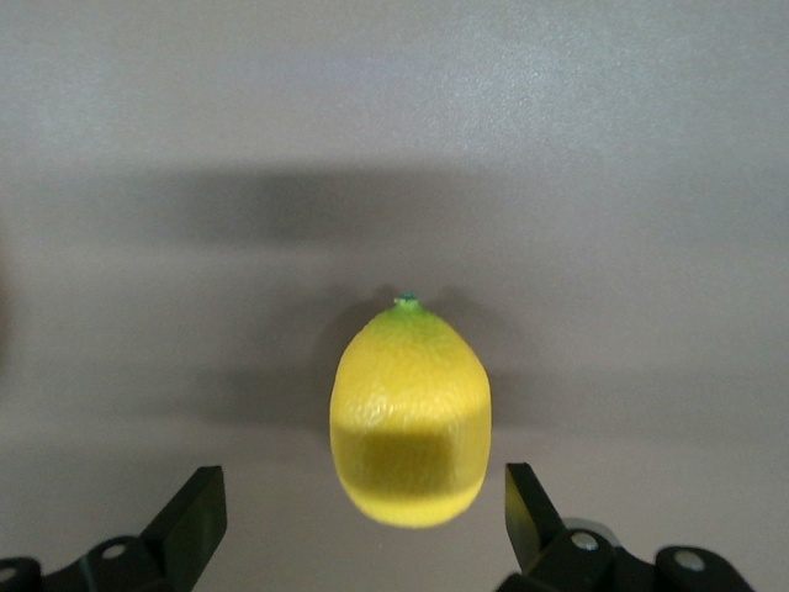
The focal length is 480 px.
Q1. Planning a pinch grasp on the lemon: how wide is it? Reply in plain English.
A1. The lemon measures 2.3 inches across.

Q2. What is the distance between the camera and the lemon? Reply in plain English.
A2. Seen from the camera, the lemon lies at a depth of 6.3 inches.

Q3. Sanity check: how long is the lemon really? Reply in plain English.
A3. At full length, the lemon measures close to 3.4 inches.

